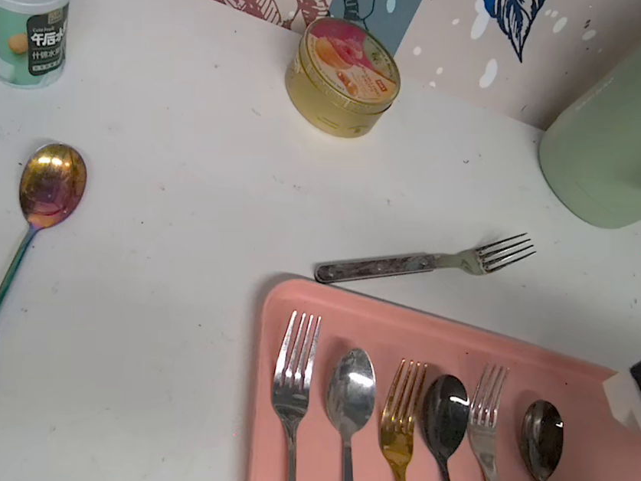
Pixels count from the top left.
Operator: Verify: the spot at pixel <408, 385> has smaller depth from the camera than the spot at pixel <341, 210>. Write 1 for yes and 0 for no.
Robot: 1
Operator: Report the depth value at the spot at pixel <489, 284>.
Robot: approx. 19.6 in
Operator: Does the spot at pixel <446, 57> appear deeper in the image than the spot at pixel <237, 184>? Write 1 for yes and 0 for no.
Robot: 1
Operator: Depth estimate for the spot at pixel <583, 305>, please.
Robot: approx. 21.5 in
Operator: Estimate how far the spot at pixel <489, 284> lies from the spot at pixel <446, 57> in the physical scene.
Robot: approx. 10.1 in
